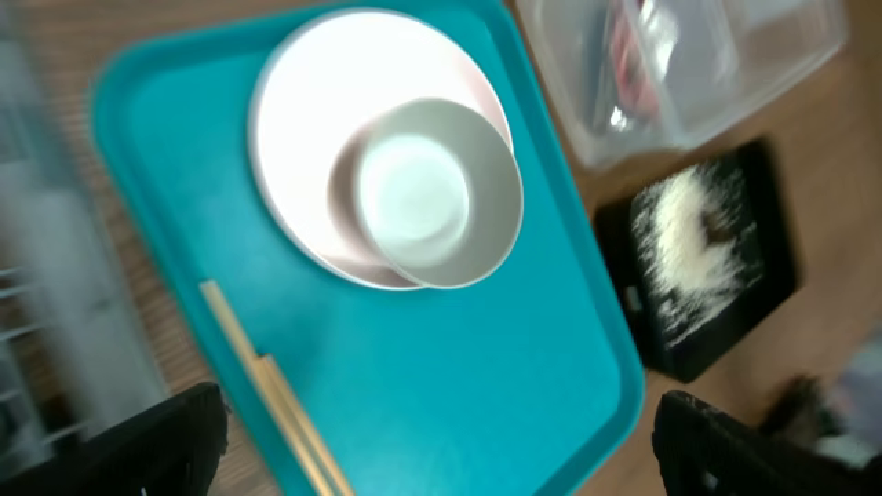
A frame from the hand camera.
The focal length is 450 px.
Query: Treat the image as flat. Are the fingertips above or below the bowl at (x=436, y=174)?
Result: Below.
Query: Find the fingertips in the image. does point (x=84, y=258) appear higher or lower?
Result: Higher.
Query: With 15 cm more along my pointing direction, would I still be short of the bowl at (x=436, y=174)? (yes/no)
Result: Yes.
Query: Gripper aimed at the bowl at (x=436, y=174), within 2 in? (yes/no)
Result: Yes.
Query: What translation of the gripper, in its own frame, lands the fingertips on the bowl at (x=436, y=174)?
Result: 0.4 cm to the left / 2.3 cm down / 24.7 cm forward.
